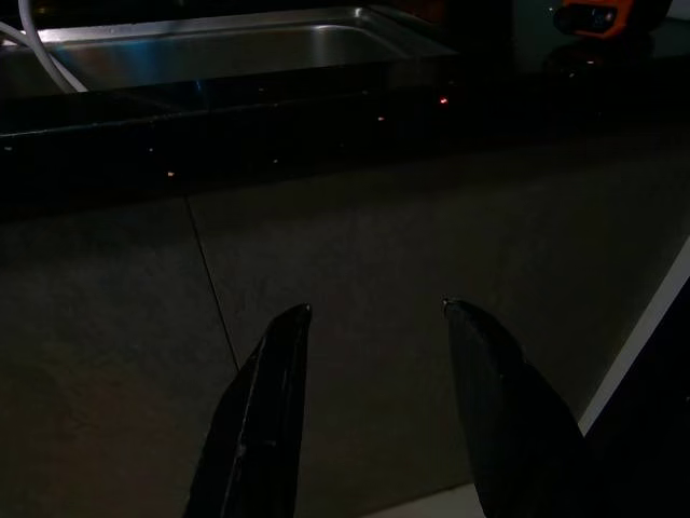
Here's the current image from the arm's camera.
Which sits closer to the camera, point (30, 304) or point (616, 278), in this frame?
point (30, 304)

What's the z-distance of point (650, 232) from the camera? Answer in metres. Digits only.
0.487

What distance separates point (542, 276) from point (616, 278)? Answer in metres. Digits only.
0.114

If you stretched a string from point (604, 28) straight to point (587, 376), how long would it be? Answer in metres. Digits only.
0.508

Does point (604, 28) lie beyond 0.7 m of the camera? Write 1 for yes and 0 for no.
0

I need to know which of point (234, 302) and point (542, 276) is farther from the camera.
point (542, 276)

